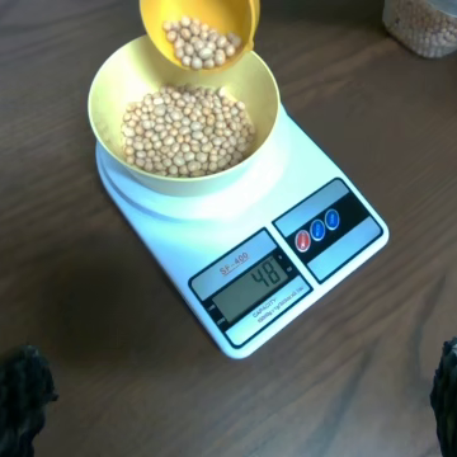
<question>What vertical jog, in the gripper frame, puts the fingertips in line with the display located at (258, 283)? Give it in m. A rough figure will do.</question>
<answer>For the arm to point straight at the display located at (258, 283), its up/down shift in the tool frame is 0.08 m down.</answer>
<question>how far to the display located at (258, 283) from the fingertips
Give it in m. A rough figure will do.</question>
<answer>0.18 m in a straight line.</answer>
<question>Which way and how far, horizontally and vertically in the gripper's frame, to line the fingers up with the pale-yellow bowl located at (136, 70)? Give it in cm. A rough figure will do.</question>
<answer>The gripper should go 8 cm to the left and 5 cm up.</answer>
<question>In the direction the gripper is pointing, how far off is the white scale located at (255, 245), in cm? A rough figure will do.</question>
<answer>Something like 18 cm.</answer>
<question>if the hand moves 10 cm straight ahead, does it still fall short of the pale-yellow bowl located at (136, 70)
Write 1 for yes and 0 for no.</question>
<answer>1</answer>
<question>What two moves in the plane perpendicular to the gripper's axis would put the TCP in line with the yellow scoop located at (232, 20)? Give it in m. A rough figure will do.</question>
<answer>To line the gripper up with the yellow scoop located at (232, 20) in its own frame, it should move 0.01 m to the left and 0.08 m up.</answer>
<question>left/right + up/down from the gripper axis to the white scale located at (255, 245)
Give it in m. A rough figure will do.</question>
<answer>Aligning the claw with the white scale located at (255, 245) in the gripper's own frame takes 0.01 m to the right and 0.06 m down.</answer>
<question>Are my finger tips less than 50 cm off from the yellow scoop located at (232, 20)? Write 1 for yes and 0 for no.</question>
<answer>1</answer>
